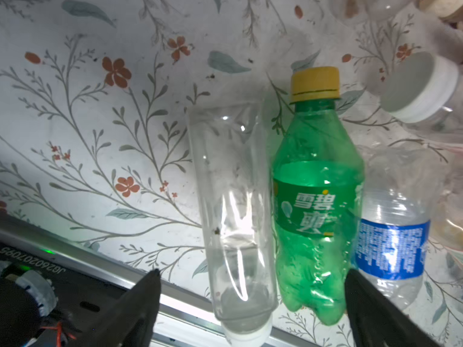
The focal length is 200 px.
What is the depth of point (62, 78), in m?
0.14
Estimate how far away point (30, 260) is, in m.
0.16
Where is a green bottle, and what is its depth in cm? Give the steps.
Location: (318, 163)
Edges: (273, 197), (360, 195)
Size in pixels = sqrt((360 - 273)^2 + (197 - 195)^2) = 87 px
Real size: about 5.3 cm
Depth = focal length * real size / size in pixels = 200 * 5.3 / 87 = 12.2 cm
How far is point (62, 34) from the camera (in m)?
0.13
